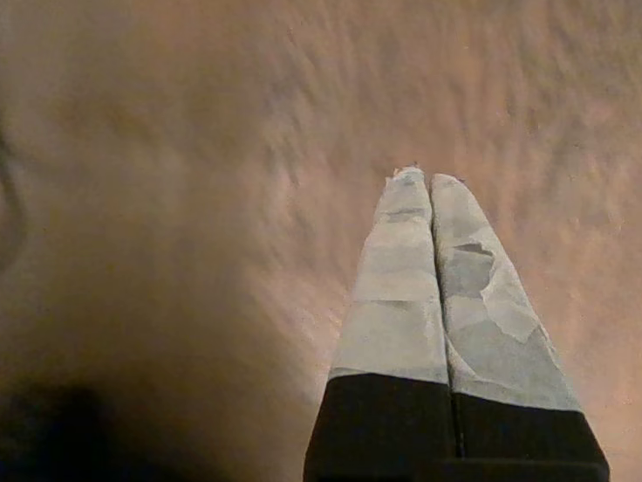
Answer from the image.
the spot at pixel (166, 181) camera distance (centimetres) ... 57.7
Euclidean the spot at pixel (372, 46)–the spot at pixel (10, 26) (centimetres) ... 34.6
camera-to-spot at pixel (372, 46) distance (centimetres) ... 51.9
